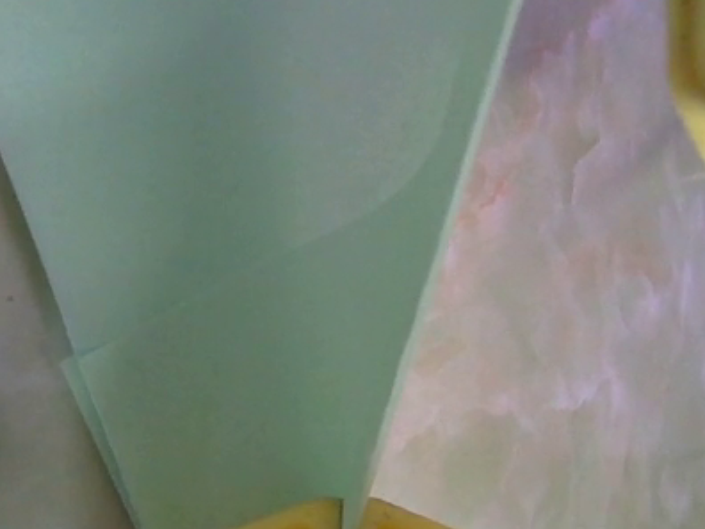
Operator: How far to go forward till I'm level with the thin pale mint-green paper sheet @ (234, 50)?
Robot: 2.5 centimetres
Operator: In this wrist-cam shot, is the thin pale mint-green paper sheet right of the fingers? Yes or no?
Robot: No
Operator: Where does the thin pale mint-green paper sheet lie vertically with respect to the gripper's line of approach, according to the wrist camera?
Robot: 5.3 centimetres up
